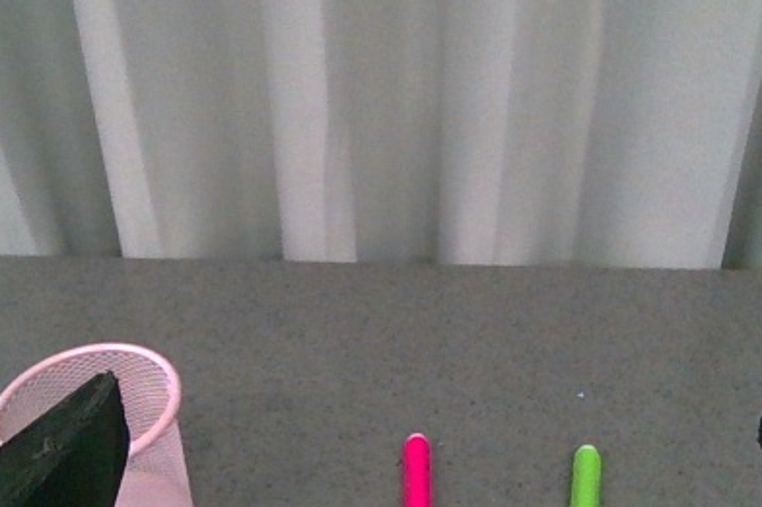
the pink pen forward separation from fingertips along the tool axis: 25.3cm
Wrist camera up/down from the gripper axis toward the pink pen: down
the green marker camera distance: 43.9cm
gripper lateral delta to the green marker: right 11.5cm
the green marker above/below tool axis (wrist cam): down 27.4cm
